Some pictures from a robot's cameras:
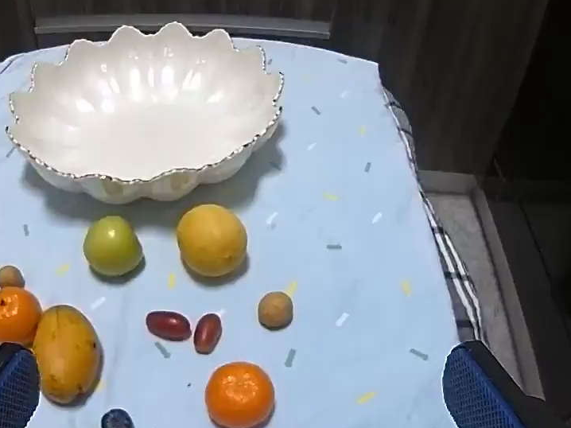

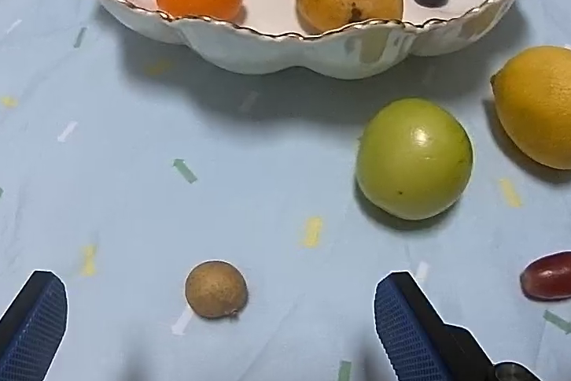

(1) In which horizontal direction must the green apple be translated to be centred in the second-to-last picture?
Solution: Right.
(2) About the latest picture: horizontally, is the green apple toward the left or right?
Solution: Right.
